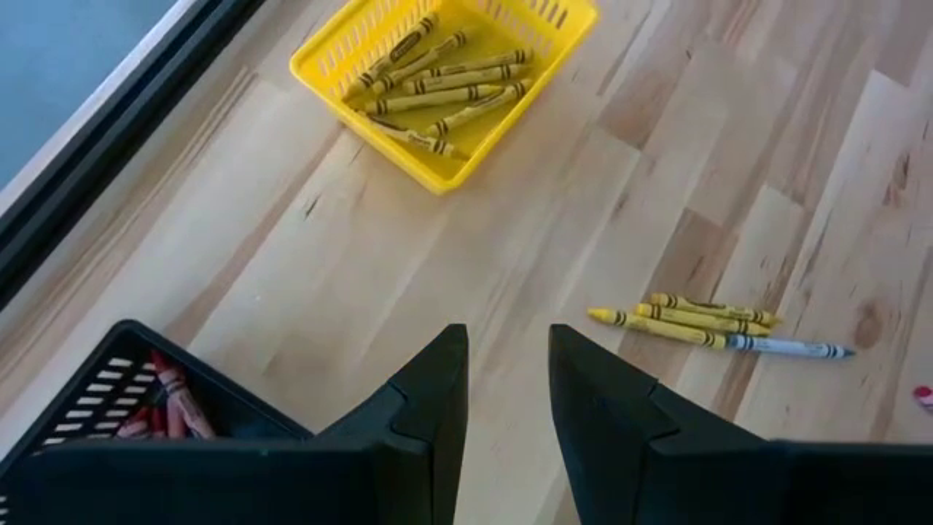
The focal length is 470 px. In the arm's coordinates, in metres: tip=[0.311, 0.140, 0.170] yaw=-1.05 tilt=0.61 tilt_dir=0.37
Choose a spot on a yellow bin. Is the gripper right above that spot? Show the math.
Yellow bin: pixel (545, 26)
Spot straight below the gripper: (456, 374)
Gap right in the picture ≈ 0.055 m
Gap up in the picture ≈ 0.221 m
Picture right, in the arm's axes = (cos(yaw), sin(yaw)) = (cos(-1.05), sin(-1.05)) = (0.498, -0.867)
Picture up, in the arm's axes = (-sin(yaw), cos(yaw)) = (0.867, 0.498)
Move = gap right * picture right + gap up * picture up = 0.055 * (0.498, -0.867) + 0.221 * (0.867, 0.498) = (0.219, 0.062) m
Target = tip + move = (0.311, 0.140) + (0.219, 0.062) = (0.530, 0.202) m
Length of the move = sqrt(0.219^2 + 0.062^2) = 0.228 m
Lined up (within 0.02 m)? 0.228 >= 0.02, so no
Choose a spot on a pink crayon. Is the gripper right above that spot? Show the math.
Pink crayon: pixel (169, 376)
Spot straight below the gripper: (456, 374)
Gap right in the picture ≈ -0.149 m
Gap up in the picture ≈ -0.002 m
Picture right, in the arm's axes = (cos(yaw), sin(yaw)) = (cos(-1.05), sin(-1.05)) = (0.498, -0.867)
Picture up, in the arm's axes = (-sin(yaw), cos(yaw)) = (0.867, 0.498)
Move = gap right * picture right + gap up * picture up = -0.149 * (0.498, -0.867) + (-0.002) * (0.867, 0.498) = (-0.076, 0.128) m
Target = tip + move = (0.311, 0.140) + (-0.076, 0.128) = (0.235, 0.268) m
Length of the move = sqrt((-0.076)^2 + 0.128^2) = 0.149 m
Lined up (within 0.02 m)? 0.149 >= 0.02, so no
